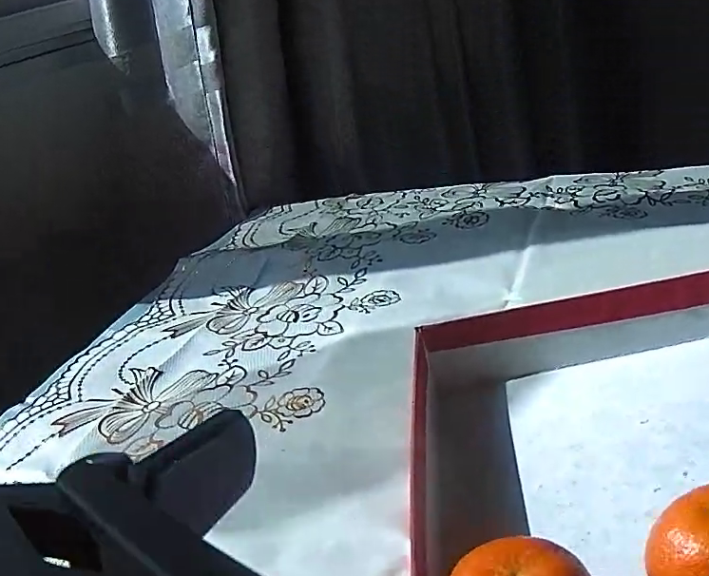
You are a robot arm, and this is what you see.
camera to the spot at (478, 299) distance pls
Roughly 16.4 in.

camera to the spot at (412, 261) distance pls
Roughly 19.2 in.

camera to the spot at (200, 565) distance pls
Roughly 3.0 in.

